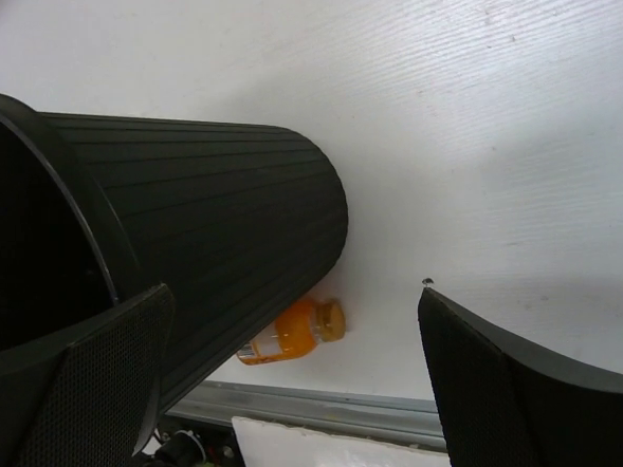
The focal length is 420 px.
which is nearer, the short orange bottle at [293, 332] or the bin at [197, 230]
The bin.
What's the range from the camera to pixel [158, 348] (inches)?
5.3 inches.
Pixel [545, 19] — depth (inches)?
11.6 inches.
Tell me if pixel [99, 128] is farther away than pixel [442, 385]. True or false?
True.
